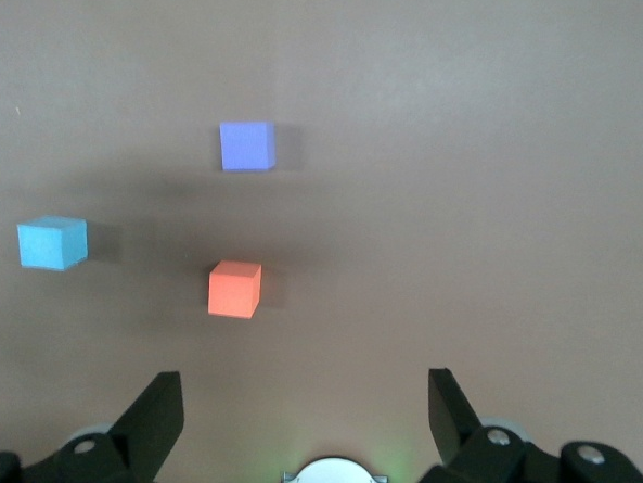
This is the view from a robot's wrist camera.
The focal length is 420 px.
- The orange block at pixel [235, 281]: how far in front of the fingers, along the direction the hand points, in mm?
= 414
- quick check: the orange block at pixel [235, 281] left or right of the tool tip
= left
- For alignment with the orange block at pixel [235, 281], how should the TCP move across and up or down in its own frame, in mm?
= left 121, then down 68
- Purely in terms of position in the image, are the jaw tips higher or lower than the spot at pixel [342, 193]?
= lower
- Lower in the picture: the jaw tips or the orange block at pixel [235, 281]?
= the jaw tips
